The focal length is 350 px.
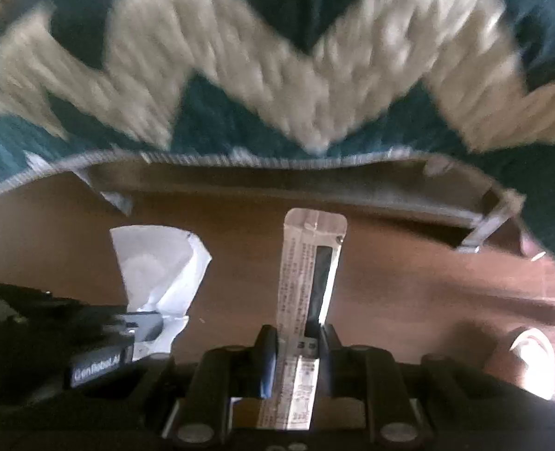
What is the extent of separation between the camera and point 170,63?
0.208 metres

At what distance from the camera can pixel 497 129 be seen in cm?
21.5

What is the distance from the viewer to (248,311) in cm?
47.3

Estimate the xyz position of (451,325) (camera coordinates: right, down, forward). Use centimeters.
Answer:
(23.8, 13.5, 41.6)

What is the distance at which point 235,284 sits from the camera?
492mm

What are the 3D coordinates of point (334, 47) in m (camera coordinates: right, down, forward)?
(0.031, -0.104, 0.181)

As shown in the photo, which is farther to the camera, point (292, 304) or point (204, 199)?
point (204, 199)

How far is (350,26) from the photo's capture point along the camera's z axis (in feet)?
0.544

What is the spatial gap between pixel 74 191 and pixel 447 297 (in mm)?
701

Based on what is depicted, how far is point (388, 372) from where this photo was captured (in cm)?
7.8

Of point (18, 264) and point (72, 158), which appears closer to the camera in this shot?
point (72, 158)

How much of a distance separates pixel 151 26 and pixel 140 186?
321mm

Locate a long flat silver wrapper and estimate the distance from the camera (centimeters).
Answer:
(309, 262), 13.4 centimeters

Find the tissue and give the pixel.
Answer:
[163,266]

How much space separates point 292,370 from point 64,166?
0.399 meters

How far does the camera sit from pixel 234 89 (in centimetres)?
22.6

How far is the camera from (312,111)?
23.6 centimetres

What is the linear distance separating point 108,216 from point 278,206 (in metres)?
0.315

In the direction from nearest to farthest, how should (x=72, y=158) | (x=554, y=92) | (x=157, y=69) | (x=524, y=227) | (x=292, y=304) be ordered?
(x=292, y=304), (x=554, y=92), (x=157, y=69), (x=524, y=227), (x=72, y=158)
